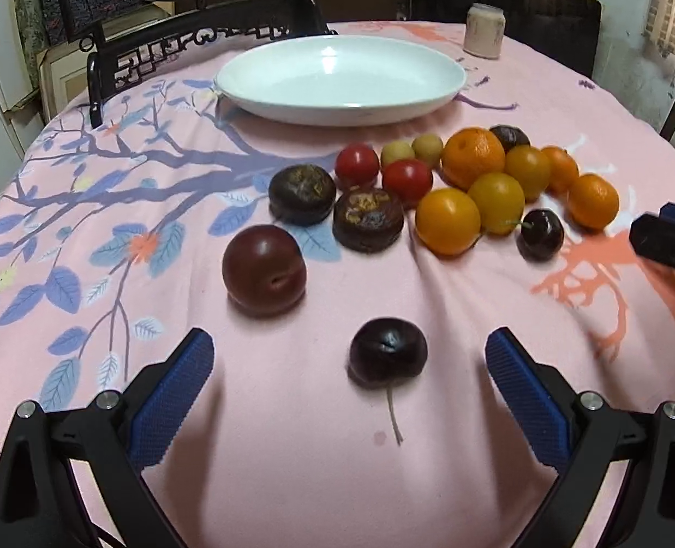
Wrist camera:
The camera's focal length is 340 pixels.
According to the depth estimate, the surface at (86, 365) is 0.14 meters from the camera.
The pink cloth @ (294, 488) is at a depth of 0.11 meters.
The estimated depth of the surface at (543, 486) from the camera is 0.10 meters.
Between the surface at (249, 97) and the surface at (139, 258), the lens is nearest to the surface at (139, 258).
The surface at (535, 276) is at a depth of 0.17 meters.
